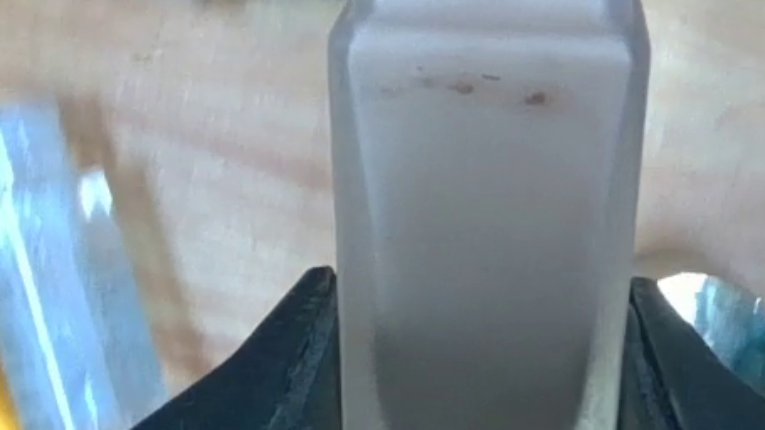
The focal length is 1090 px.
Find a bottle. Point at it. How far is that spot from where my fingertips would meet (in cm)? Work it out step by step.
Where the fingertips would meet: at (488, 306), depth ≈ 14.9 cm
Bottle: at (488, 44), depth ≈ 10.7 cm
Forward = object depth - fingertip depth = 10.7 - 14.9 = -4.2 cm
Right of the fingertips ≈ 0.0 cm
Down from the fingertips ≈ -3.1 cm
Total distance = √(forward² + right² + down²) = √((-4.2)² + 0.0² + (-3.1)²) = 5.2 cm
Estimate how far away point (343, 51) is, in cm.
11.0
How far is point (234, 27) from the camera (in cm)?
32.8
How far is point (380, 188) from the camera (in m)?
0.115
